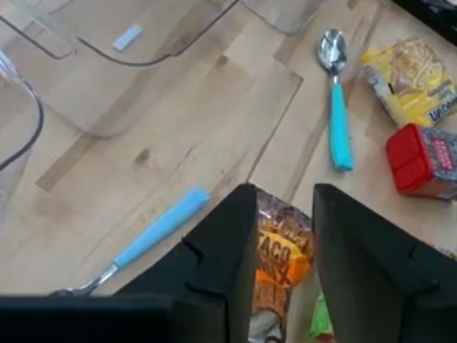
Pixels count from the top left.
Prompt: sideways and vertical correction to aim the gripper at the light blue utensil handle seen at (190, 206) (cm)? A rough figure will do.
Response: 5 cm to the left, 12 cm down

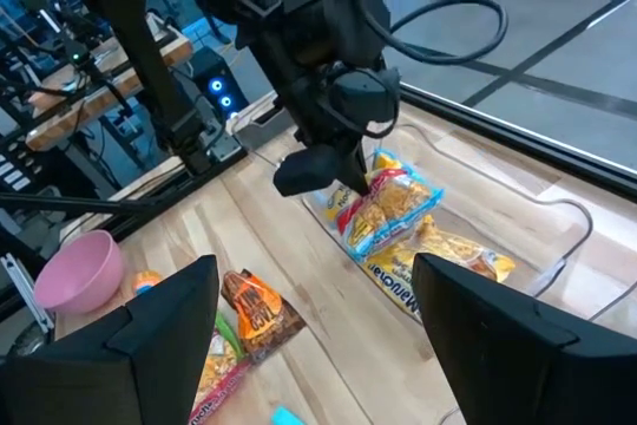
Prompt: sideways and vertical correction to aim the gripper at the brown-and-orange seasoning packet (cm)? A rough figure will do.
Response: 3 cm to the left, 24 cm down

